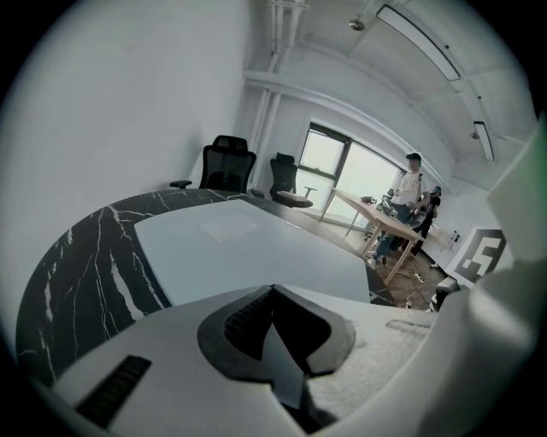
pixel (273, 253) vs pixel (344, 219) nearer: pixel (273, 253)
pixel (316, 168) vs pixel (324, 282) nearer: pixel (324, 282)
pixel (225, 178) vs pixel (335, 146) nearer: pixel (225, 178)
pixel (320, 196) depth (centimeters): 266
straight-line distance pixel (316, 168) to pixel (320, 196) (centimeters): 60
